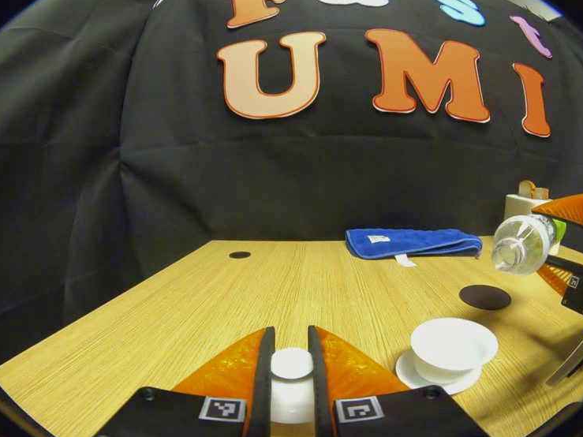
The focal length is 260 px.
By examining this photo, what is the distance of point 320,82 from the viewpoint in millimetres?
539

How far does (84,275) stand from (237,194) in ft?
1.587

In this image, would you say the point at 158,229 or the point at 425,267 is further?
the point at 158,229

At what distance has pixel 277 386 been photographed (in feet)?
0.291

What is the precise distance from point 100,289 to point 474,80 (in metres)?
1.187

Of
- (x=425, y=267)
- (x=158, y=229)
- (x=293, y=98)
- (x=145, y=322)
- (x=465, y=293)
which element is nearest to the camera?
(x=145, y=322)

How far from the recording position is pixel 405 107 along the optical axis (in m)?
0.525

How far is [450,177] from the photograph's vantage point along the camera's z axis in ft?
1.851

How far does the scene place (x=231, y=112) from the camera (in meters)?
0.592

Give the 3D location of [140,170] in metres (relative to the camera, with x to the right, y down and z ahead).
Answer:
(-0.434, -0.158, 0.621)

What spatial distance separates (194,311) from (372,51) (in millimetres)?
748

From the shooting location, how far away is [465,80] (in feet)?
1.488

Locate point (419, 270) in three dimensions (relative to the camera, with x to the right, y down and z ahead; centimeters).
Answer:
(26.6, 12.2, 46.6)

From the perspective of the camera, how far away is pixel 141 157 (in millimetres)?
613

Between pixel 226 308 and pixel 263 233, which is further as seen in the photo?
pixel 263 233

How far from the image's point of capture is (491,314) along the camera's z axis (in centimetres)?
25.7

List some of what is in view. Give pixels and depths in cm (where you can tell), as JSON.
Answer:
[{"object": "dark round coaster", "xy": [485, 297], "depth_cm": 30.4}, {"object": "wooden table", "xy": [192, 312], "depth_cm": 32.4}, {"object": "open white teacup", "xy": [452, 345], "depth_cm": 16.8}, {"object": "white teacup lid", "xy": [290, 371], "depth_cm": 9.7}, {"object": "folded blue towel", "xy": [412, 242], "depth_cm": 56.6}, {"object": "small white box", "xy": [525, 205]}]

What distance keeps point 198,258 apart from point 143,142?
16.20 inches
